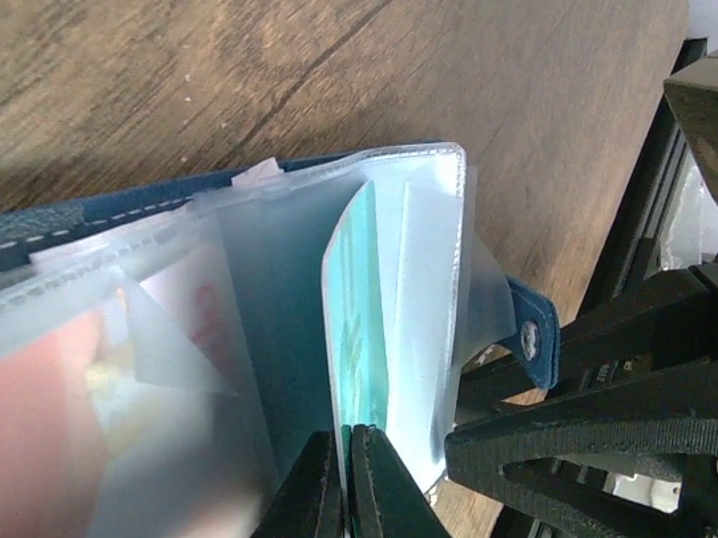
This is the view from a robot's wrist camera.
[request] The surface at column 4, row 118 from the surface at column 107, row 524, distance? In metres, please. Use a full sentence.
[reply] Taking depth into account, the surface at column 4, row 118 and the surface at column 107, row 524 are 0.061m apart.
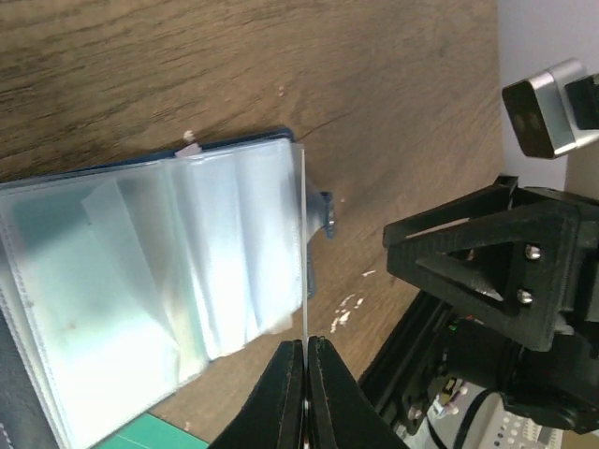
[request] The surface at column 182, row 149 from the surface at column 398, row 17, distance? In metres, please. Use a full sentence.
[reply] Taking depth into account, the surface at column 182, row 149 and the surface at column 398, row 17 are 0.210m apart.
